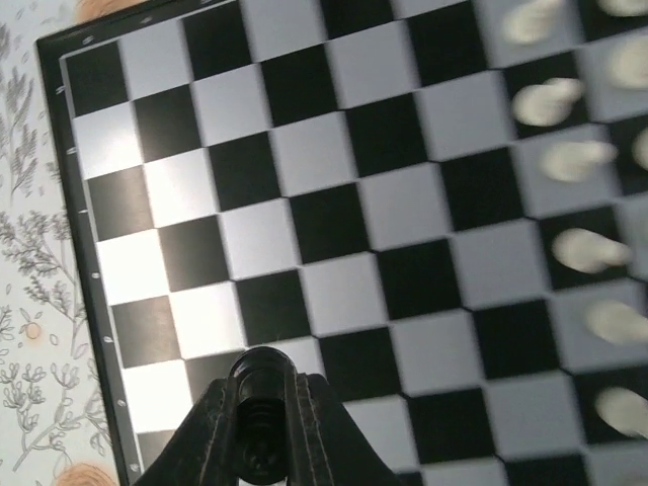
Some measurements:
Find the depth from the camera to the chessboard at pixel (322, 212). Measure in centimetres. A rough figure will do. 19 centimetres
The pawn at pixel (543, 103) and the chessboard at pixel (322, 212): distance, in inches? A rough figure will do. 4 inches
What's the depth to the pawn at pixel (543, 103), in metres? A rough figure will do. 0.17 metres
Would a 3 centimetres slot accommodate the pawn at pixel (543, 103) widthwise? Yes
